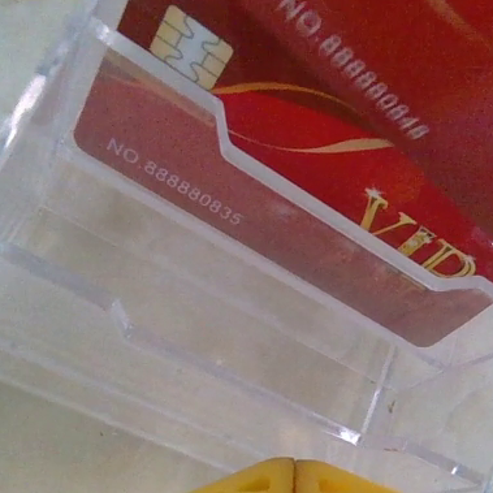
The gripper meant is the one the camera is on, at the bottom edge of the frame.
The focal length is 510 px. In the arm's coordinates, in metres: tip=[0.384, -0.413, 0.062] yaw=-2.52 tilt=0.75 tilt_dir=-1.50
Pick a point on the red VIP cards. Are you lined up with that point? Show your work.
Red VIP cards: pixel (403, 100)
Spot straight below the gripper: (224, 457)
Error right in the image ≈ 0.002 m
Error up in the image ≈ 0.059 m
Image right, in the arm's axes = (cos(yaw), sin(yaw)) = (cos(-2.52), sin(-2.52)) = (-0.813, -0.582)
Image up, in the arm's axes = (-sin(yaw), cos(yaw)) = (0.582, -0.813)
Move = error right * image right + error up * image up = 0.002 * (-0.813, -0.582) + 0.059 * (0.582, -0.813) = (0.033, -0.049) m
Goal = tip + move = (0.384, -0.413) + (0.033, -0.049) = (0.417, -0.462) m
Distance to move = sqrt(0.033^2 + (-0.049)^2) = 0.059 m
Lined up (within 0.02 m)? 0.059 >= 0.02, so no
